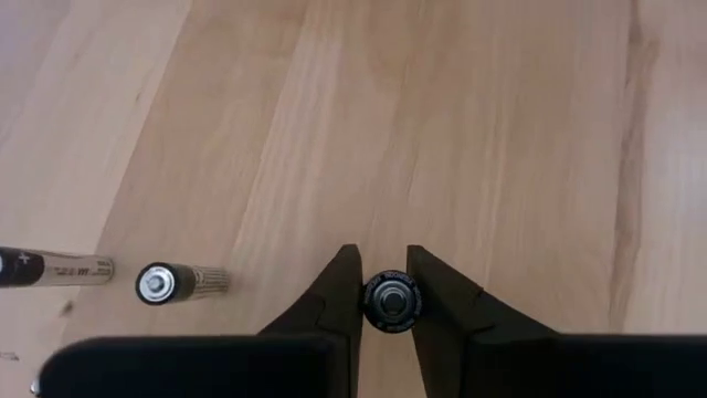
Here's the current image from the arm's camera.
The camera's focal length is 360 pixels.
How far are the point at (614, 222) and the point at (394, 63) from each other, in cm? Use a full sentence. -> A straight line from the point at (614, 222) to the point at (394, 63) would be 11.3 centimeters long.
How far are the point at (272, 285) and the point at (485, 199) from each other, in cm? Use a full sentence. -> A straight line from the point at (272, 285) to the point at (485, 199) would be 9.0 centimeters long.
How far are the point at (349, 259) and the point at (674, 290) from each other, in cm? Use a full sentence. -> A straight line from the point at (349, 259) to the point at (674, 290) would be 13.8 centimeters long.
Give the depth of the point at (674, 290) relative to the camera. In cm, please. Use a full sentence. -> Relative to the camera, the point at (674, 290) sits at a depth of 14.1 centimeters.
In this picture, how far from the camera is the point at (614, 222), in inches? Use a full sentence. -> The estimated depth of the point at (614, 222) from the camera is 5.7 inches.
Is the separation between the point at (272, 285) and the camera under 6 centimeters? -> No
